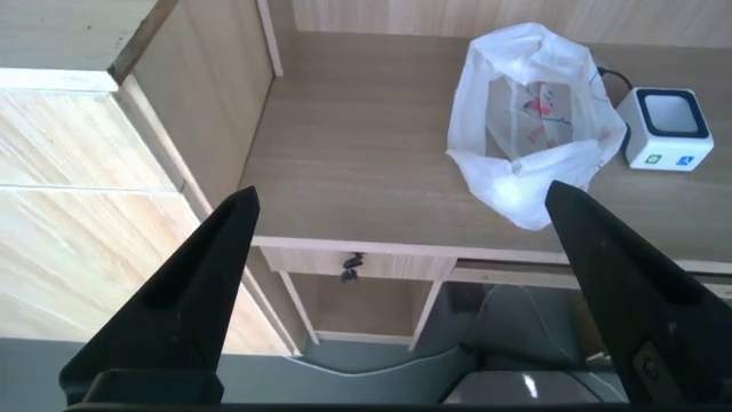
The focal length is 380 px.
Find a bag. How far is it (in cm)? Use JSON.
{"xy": [538, 126], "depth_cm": 61.8}
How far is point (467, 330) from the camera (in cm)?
114.7
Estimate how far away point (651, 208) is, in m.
0.535
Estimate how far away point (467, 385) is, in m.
1.045
